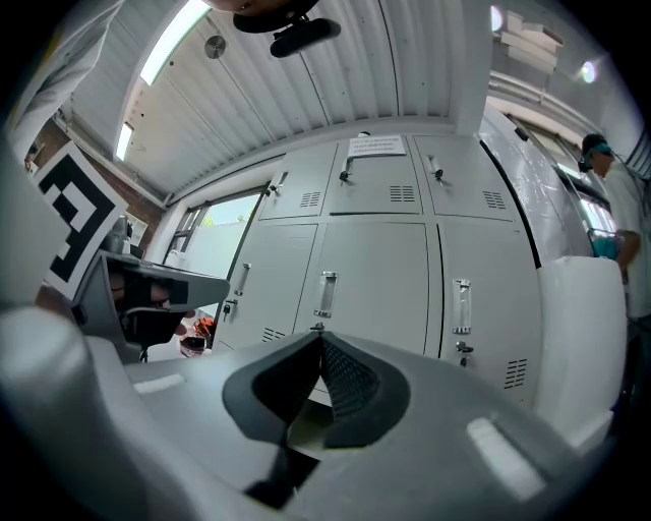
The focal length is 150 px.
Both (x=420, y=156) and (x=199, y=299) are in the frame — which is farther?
(x=420, y=156)

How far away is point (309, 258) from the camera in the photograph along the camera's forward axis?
40.1cm

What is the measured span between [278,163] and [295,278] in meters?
1.703

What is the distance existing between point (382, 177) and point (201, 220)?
3187 millimetres

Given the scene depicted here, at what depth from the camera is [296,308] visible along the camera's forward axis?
0.360 metres

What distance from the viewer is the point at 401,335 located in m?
0.265

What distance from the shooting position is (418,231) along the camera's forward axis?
33.1cm

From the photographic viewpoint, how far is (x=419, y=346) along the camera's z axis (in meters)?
0.245

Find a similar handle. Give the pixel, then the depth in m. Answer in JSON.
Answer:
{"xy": [326, 294], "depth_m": 0.350}

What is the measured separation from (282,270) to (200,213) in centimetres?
311.0

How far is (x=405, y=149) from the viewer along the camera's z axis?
1.468 feet

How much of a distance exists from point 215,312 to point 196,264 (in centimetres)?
99.8

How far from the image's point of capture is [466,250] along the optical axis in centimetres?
27.4

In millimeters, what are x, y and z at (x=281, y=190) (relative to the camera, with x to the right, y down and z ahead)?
(-168, -265, 565)

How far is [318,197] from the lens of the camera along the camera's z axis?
47.8cm

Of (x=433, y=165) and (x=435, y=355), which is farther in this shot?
(x=433, y=165)

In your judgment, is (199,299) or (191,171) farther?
(191,171)

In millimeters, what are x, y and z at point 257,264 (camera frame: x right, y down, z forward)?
(-206, 18, 456)
